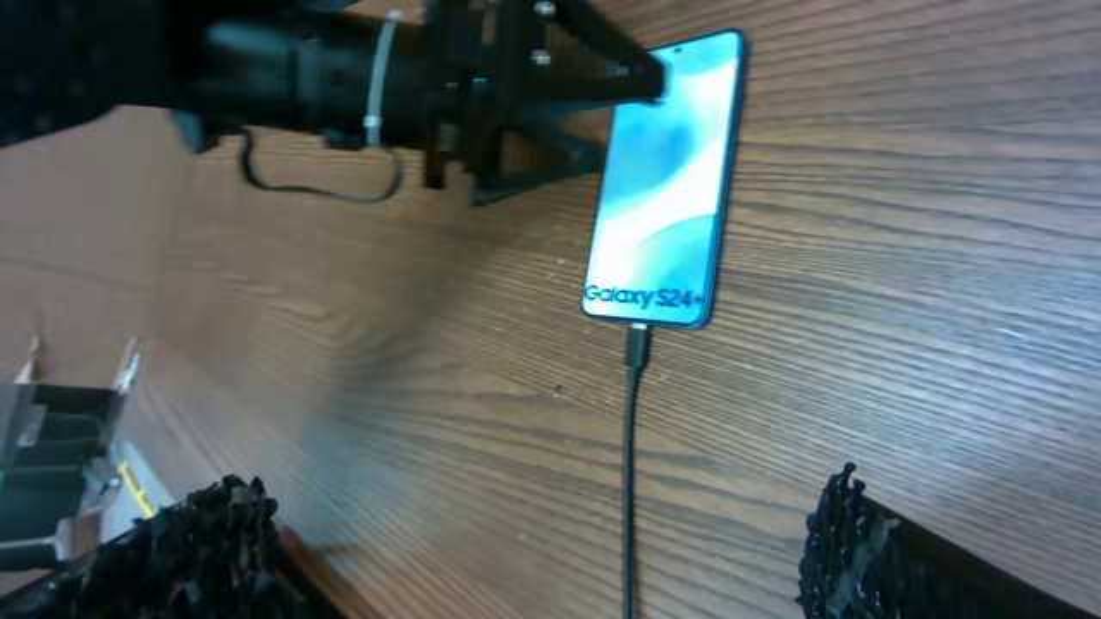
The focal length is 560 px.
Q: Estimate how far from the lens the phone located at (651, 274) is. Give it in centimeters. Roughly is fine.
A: I'd say 29 centimeters.
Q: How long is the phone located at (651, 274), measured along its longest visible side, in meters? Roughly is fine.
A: I'd put the phone located at (651, 274) at 0.16 meters.
